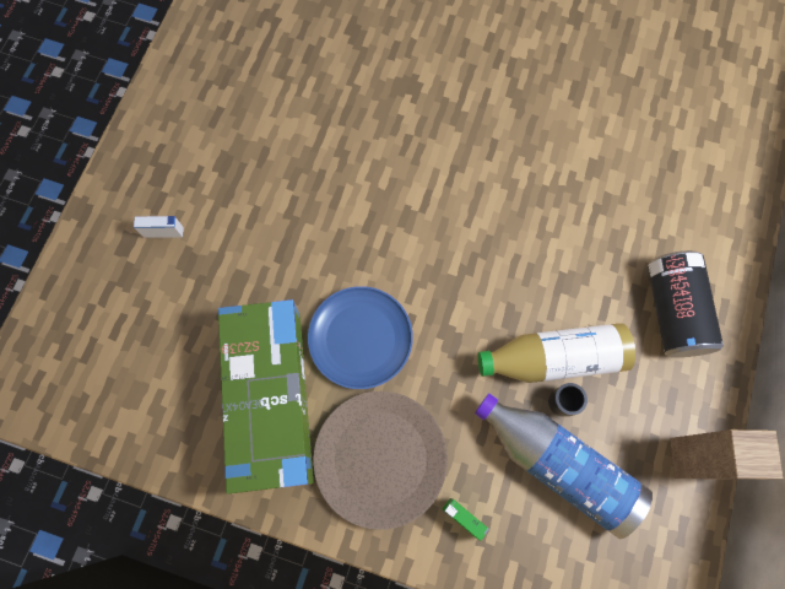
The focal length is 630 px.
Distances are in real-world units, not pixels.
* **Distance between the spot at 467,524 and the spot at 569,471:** 5 inches
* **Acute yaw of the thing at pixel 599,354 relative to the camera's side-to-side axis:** 7°
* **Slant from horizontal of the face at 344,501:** 23°
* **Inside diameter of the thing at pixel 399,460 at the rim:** 6 inches
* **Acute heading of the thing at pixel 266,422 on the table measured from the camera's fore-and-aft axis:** 11°
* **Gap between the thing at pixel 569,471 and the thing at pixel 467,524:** 3 inches
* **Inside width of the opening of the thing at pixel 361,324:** 5 inches
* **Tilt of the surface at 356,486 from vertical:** 90°
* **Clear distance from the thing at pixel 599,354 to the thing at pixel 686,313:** 2 inches
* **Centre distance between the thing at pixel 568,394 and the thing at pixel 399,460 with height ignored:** 9 inches
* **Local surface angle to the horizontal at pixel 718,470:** 90°
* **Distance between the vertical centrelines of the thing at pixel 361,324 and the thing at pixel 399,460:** 6 inches
